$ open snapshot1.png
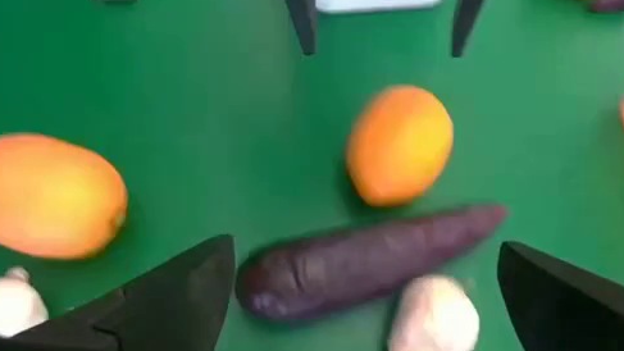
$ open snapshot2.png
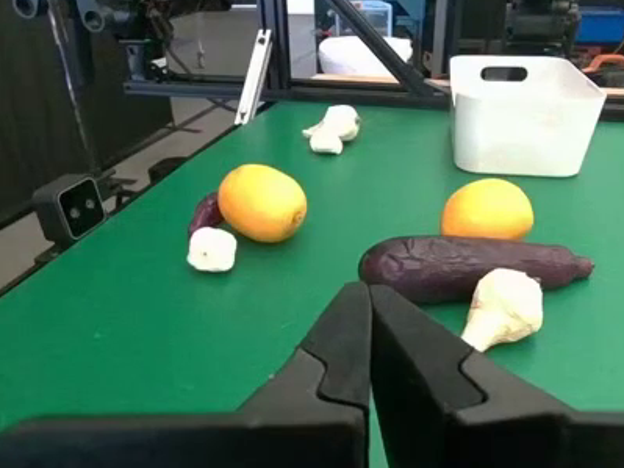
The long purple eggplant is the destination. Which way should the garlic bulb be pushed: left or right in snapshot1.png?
left
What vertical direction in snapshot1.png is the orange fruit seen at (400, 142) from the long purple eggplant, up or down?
up
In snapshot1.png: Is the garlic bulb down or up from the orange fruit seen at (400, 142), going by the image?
down
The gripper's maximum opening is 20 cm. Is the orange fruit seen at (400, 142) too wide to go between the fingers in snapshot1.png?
no
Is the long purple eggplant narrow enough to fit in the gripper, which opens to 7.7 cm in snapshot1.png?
yes
